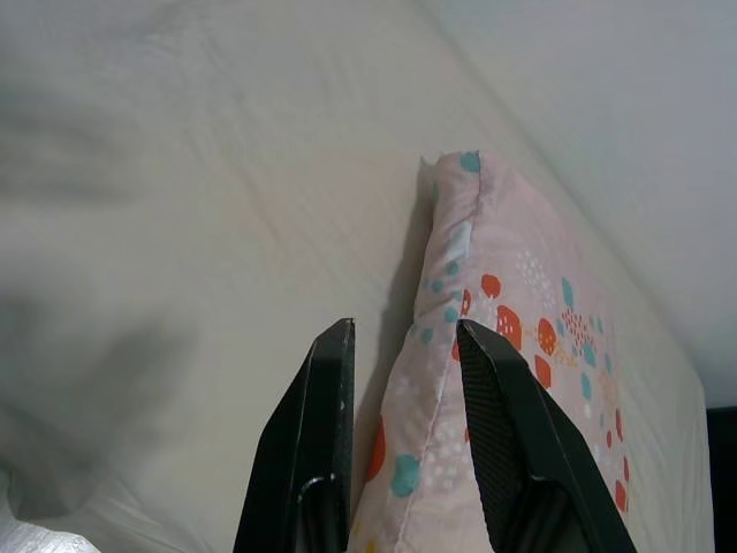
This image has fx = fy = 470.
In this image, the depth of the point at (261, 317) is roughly 40.2 cm.
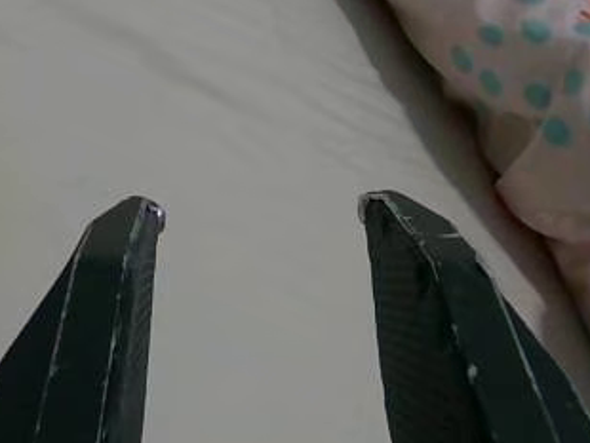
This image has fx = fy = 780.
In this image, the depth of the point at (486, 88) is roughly 41.4 cm.
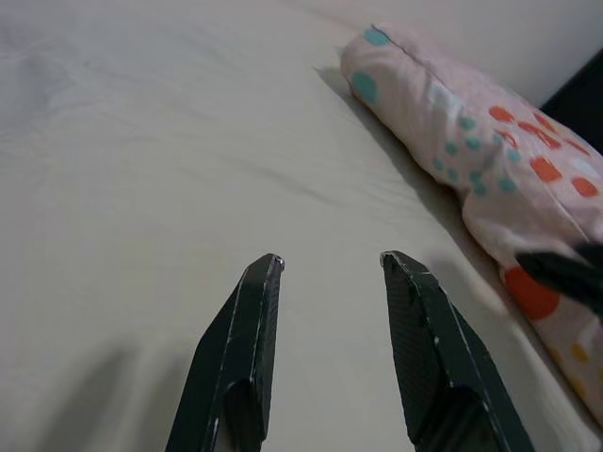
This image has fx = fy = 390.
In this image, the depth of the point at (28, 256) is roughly 20.4 cm.
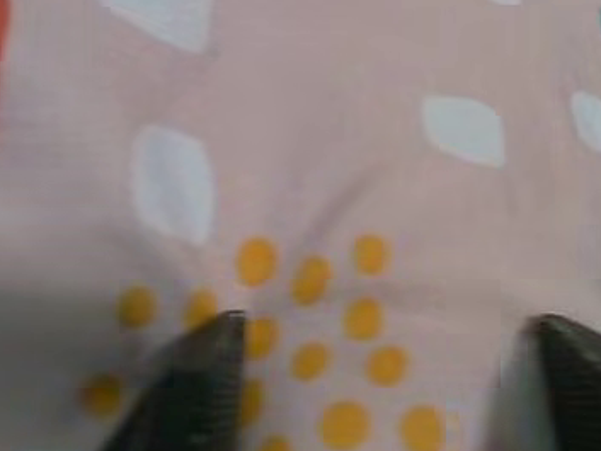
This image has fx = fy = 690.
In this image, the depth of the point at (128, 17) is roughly 11.8 cm.
